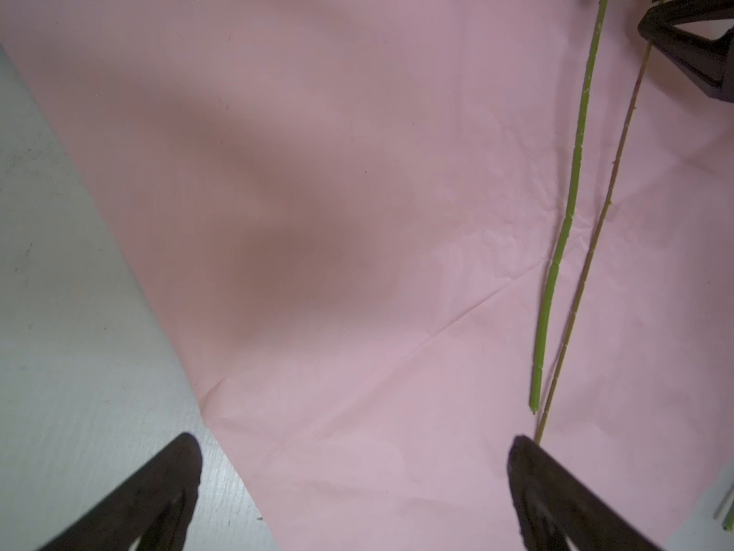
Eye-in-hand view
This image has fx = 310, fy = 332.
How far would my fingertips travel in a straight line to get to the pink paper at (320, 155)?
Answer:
approx 160 millimetres
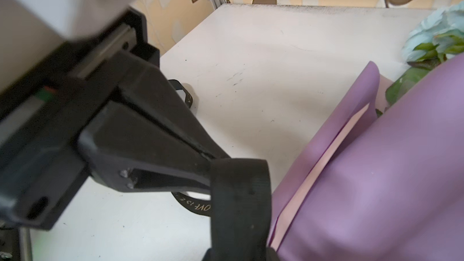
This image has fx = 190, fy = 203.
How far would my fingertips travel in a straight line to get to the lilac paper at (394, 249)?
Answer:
approx 97 millimetres
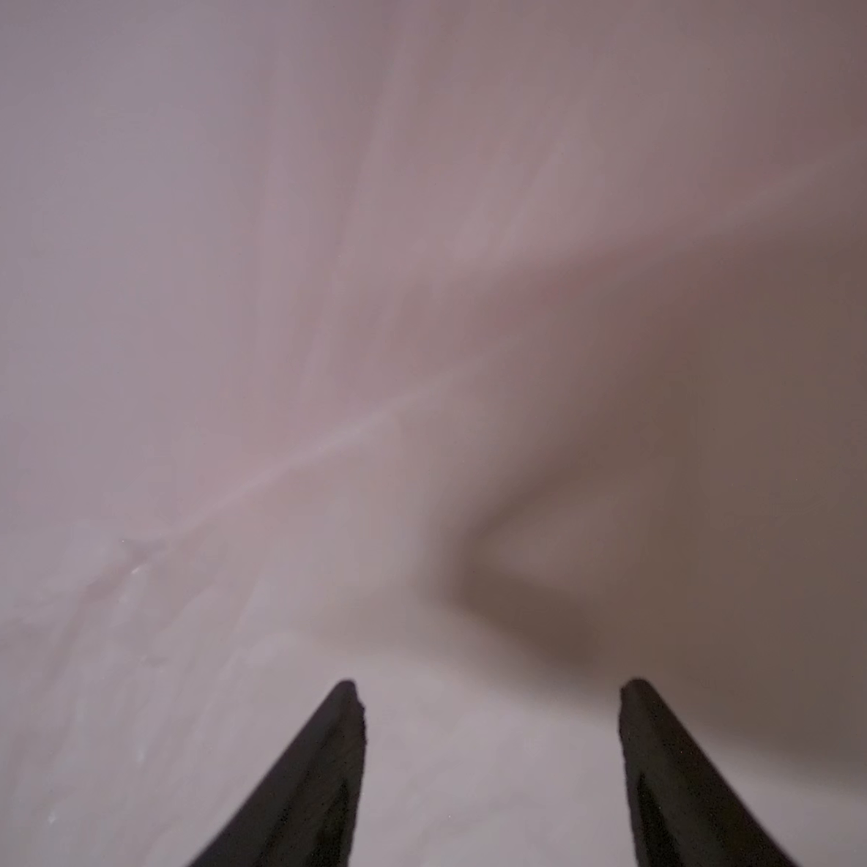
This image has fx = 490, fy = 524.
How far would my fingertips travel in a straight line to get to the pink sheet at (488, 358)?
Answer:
approx 68 millimetres
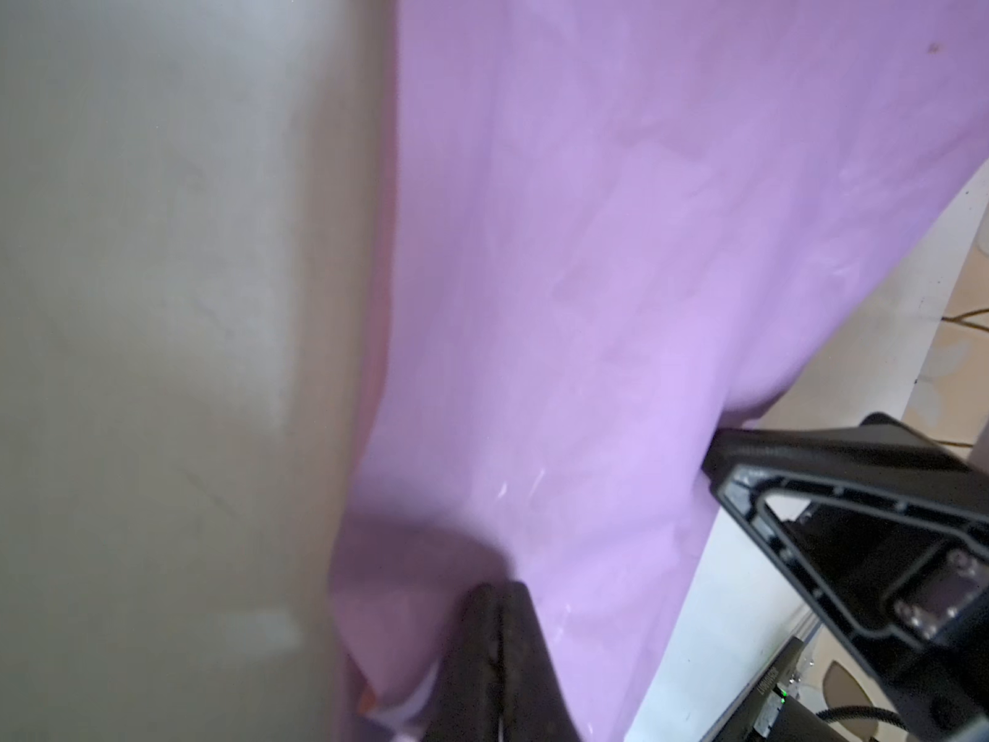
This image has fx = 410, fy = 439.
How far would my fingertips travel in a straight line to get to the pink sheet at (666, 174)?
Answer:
approx 90 millimetres
